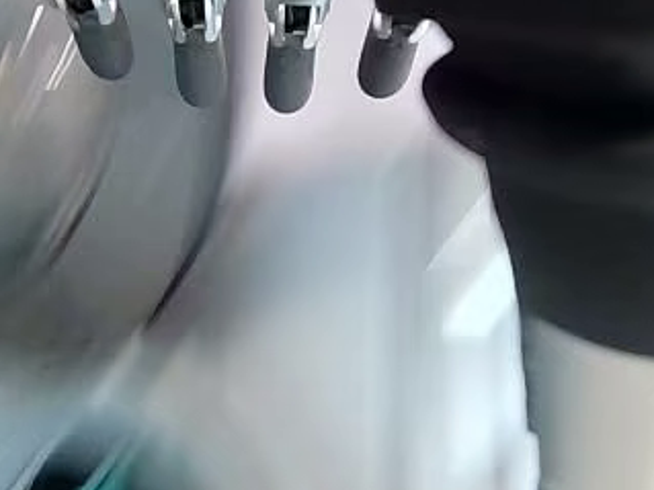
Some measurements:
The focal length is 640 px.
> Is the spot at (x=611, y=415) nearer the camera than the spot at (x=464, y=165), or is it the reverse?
spot at (x=611, y=415)
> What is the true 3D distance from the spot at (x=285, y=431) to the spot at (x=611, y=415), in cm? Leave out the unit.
30
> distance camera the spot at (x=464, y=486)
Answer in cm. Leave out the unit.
32
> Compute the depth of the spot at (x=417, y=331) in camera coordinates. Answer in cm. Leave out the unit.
34
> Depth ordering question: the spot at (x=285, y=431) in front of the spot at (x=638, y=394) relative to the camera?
no
